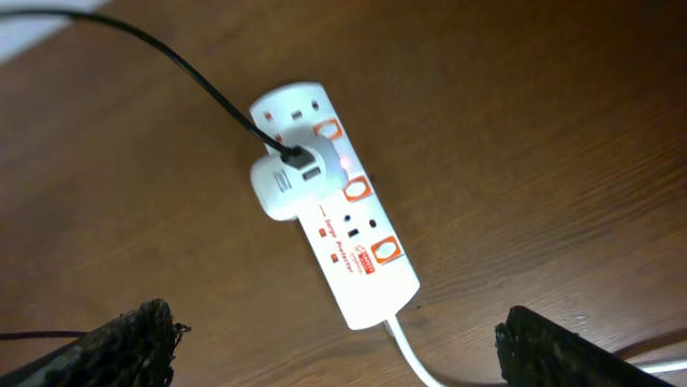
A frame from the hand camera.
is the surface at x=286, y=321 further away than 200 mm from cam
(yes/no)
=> yes
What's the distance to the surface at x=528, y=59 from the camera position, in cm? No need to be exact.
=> approx. 30 cm
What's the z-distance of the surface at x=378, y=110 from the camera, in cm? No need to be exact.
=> approx. 31 cm
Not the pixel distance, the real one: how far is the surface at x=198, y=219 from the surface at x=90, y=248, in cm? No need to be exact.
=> approx. 11 cm
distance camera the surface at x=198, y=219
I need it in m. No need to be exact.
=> approx. 0.32 m
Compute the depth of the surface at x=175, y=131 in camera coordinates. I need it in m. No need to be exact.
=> approx. 0.33 m
